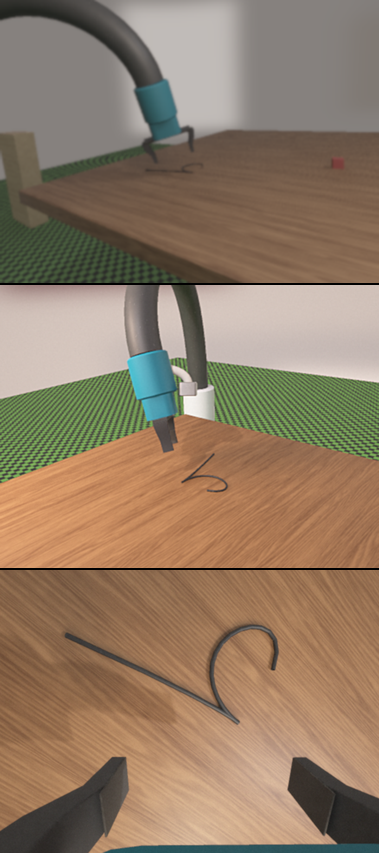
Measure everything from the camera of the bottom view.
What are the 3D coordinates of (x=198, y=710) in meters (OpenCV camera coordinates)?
(0.006, -0.001, 0.132)

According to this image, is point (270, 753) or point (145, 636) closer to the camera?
point (145, 636)

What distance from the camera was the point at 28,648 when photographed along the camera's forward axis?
10.6cm

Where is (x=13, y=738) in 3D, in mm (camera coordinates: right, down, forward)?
(-101, 16, 106)

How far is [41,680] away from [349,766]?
25.4 centimetres

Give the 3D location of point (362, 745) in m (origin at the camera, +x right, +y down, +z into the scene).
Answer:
(0.164, 0.033, 0.172)

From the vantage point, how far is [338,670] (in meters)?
0.16

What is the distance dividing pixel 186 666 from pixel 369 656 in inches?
6.99

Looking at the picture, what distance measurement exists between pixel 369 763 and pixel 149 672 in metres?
0.22

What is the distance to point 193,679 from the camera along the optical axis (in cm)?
13.0

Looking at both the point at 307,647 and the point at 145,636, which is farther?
the point at 307,647

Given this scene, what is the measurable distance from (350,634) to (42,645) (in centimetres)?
24.0

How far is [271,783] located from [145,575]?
0.587 feet

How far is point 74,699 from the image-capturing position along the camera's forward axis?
11.3 centimetres

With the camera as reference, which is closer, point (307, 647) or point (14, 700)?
point (14, 700)

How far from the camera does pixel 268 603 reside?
143 mm

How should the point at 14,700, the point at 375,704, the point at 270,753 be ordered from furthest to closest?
the point at 375,704, the point at 270,753, the point at 14,700

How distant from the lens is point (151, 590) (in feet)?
0.40

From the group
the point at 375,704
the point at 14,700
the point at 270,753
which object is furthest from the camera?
the point at 375,704

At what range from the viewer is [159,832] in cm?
12.9

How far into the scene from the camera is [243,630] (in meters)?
0.14

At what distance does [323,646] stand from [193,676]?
0.12 meters

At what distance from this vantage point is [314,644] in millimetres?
155
